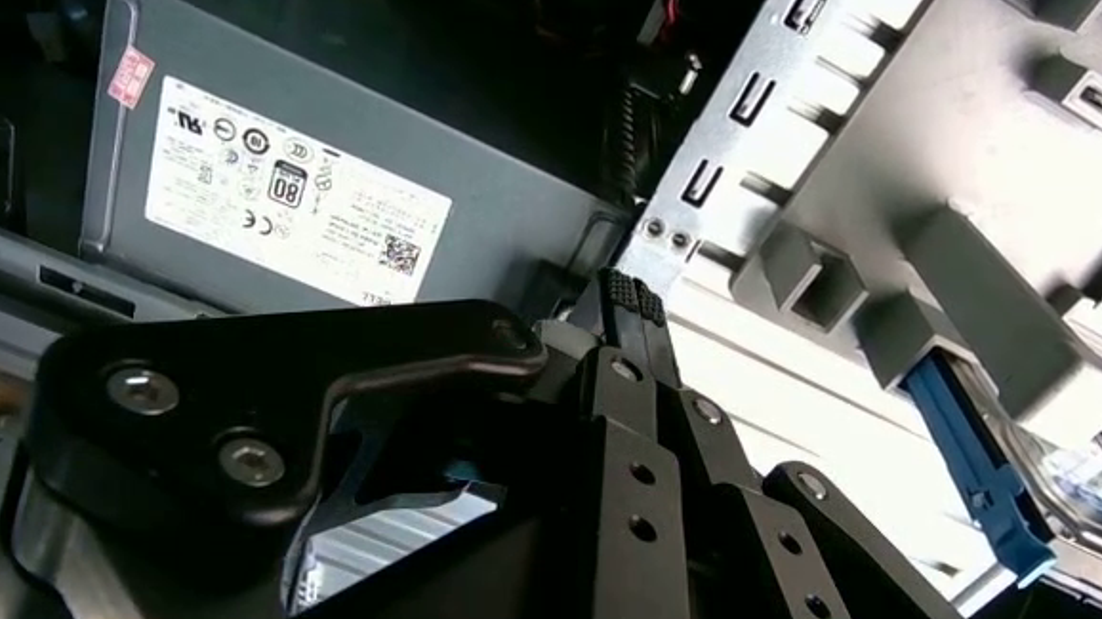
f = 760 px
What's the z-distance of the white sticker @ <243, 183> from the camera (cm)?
I'd say 20.2 cm.
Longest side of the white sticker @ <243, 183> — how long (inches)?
Around 3.0 in long.
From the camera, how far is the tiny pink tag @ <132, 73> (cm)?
Estimated at 18.7 cm.
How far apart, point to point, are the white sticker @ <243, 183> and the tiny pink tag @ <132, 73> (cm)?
About 3.6 cm apart.
